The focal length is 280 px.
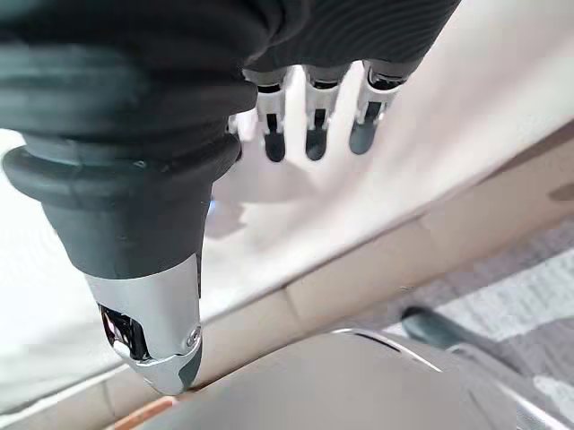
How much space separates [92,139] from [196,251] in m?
0.04

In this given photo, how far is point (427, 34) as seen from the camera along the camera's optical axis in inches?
3.37

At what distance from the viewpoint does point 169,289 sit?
0.269 ft

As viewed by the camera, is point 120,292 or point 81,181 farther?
point 120,292

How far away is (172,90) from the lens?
5.1 centimetres

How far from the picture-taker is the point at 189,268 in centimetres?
8.4

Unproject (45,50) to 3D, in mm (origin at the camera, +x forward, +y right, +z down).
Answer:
(42, -34, -27)

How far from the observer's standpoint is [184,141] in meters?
0.06

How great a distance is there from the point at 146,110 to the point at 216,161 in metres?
0.02

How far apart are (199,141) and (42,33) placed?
1.18 inches

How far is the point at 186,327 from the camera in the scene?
0.09 metres

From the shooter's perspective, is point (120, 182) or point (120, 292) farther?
point (120, 292)

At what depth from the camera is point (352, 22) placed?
7.7 centimetres

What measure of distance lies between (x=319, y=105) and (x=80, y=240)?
0.15 meters

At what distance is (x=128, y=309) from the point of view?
8.1 cm

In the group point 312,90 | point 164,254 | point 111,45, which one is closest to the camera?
point 111,45

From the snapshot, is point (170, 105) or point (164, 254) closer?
point (170, 105)

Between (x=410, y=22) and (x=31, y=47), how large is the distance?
0.292 ft

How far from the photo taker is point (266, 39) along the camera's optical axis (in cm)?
6.3

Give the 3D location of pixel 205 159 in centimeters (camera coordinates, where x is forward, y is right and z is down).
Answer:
(6.6, -1.6, -1.6)

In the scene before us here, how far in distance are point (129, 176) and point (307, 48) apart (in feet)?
0.21

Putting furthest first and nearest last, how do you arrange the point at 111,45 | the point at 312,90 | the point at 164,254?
the point at 312,90, the point at 164,254, the point at 111,45

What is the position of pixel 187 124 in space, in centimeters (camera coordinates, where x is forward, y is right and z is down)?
(5.8, -1.8, -2.1)
